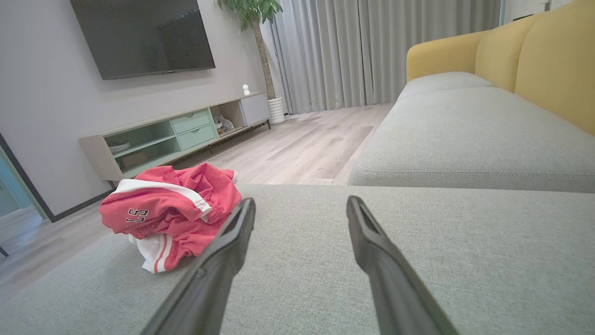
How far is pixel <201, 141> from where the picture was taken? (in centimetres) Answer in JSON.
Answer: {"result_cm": 223.3}
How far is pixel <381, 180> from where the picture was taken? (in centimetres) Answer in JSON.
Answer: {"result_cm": 55.8}
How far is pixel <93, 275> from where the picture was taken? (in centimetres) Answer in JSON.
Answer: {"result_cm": 33.5}
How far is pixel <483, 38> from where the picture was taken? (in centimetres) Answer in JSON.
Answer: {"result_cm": 182.9}
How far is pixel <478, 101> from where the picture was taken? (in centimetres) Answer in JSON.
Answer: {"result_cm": 86.8}
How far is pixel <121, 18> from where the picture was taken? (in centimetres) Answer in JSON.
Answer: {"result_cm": 175.9}
